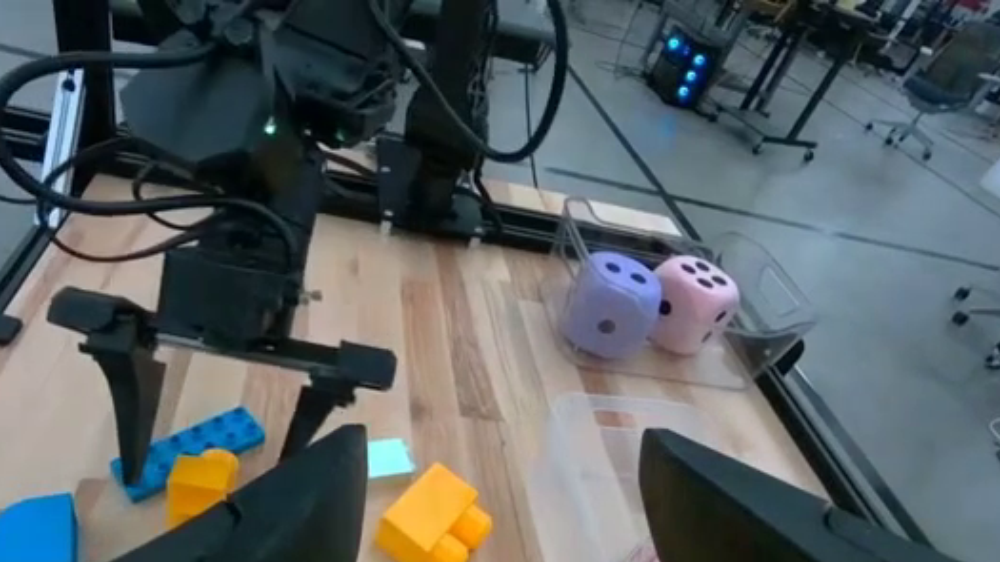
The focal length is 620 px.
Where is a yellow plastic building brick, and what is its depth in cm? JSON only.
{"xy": [437, 526], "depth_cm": 40.1}
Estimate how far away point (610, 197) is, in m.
3.268
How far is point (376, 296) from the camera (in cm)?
61.6
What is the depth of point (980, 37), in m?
4.835
